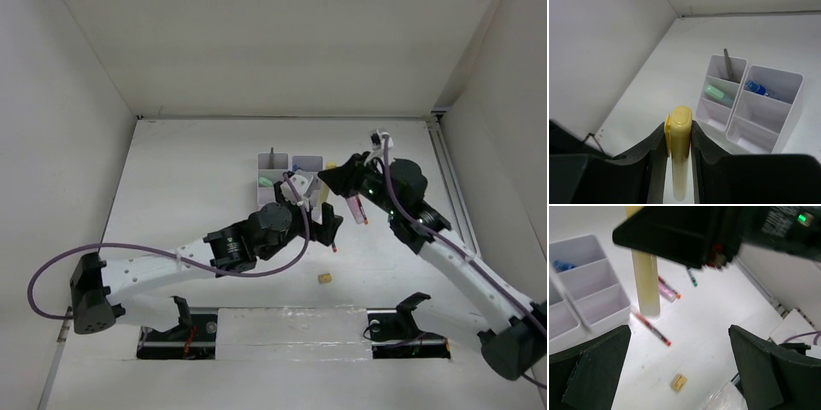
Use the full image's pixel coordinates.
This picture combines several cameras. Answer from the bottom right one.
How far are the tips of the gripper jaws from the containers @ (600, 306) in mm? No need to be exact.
285 millimeters
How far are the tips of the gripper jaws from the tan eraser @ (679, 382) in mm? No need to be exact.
265 millimeters
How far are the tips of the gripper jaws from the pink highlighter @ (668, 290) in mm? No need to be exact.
338 millimeters
